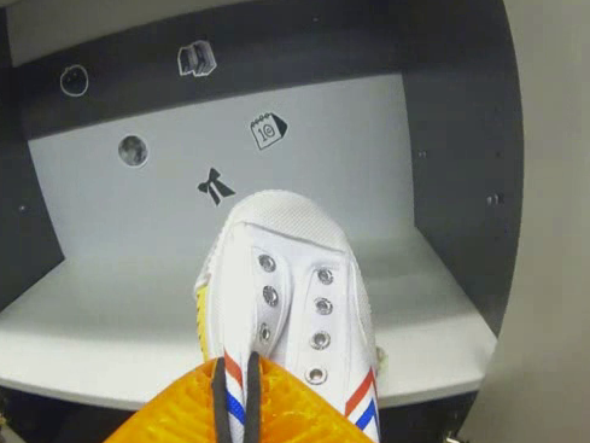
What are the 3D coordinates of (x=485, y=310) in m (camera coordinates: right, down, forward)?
(0.151, 0.080, 0.271)

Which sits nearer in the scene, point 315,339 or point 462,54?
point 315,339

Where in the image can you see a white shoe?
(285, 285)

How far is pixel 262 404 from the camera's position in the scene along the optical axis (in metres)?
0.107

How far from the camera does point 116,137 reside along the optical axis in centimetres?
44.9

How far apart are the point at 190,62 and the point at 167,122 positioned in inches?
3.56

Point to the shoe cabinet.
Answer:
(211, 117)

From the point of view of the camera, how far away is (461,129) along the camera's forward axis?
272 mm

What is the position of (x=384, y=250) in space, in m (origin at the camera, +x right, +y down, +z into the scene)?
(0.109, 0.040, 0.463)

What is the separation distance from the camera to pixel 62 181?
469 millimetres

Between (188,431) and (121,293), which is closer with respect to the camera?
(188,431)

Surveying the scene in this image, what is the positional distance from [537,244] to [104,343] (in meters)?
0.351

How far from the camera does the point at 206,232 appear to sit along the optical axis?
50.7 cm

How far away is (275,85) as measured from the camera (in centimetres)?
43.0

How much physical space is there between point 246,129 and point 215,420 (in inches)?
15.98

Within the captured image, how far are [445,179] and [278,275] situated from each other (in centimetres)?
24.4

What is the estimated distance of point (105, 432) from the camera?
15.00 inches

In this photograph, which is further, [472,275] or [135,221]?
[135,221]

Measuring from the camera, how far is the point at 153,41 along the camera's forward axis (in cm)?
40.0
